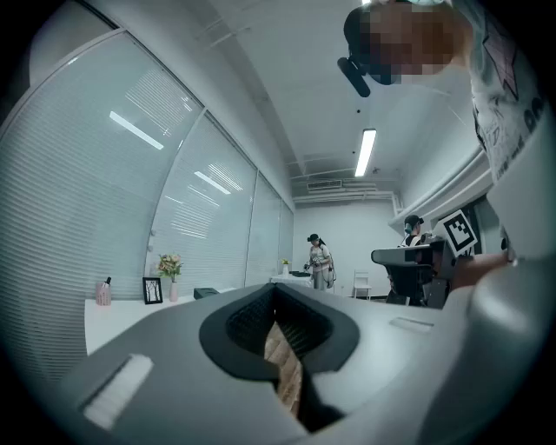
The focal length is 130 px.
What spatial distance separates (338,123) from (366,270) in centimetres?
345.4

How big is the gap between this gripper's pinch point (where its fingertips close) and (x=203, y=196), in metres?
1.13

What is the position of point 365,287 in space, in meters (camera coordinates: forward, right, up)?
(2.658, 2.220, -1.652)

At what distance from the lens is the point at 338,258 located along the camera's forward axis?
10.523ft

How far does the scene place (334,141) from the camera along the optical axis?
2418 millimetres

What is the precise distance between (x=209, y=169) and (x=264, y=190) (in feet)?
3.66

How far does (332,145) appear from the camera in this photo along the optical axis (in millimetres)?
2542

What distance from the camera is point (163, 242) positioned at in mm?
693

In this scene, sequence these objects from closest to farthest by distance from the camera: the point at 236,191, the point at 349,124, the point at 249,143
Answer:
the point at 236,191 < the point at 249,143 < the point at 349,124

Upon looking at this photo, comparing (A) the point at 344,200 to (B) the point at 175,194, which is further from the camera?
(A) the point at 344,200

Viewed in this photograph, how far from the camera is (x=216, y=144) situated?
114.8cm

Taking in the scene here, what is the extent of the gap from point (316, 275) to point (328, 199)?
2.14 m

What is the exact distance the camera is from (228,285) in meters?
1.22

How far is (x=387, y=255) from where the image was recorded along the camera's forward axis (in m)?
0.18

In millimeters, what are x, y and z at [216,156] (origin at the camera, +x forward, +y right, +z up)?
(1155, -577, 628)

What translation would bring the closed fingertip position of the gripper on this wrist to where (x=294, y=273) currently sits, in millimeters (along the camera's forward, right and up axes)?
(2362, 362, -994)

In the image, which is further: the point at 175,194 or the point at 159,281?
the point at 175,194

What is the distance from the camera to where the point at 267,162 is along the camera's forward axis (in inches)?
86.95

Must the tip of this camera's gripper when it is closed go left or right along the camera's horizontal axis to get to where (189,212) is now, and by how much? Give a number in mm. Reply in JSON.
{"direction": "left", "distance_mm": 661}

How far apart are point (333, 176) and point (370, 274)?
2.82 metres

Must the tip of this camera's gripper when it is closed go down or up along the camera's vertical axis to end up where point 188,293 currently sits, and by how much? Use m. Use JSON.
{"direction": "down", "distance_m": 0.501}

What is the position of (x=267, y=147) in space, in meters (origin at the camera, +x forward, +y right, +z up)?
(2.244, -0.152, 1.361)

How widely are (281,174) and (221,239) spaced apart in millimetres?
2272

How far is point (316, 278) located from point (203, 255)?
2143 millimetres

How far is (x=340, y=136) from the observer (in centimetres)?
229.1

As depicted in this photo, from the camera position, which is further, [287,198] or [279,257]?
[287,198]

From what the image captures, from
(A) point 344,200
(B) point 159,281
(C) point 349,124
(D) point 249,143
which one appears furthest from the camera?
(A) point 344,200
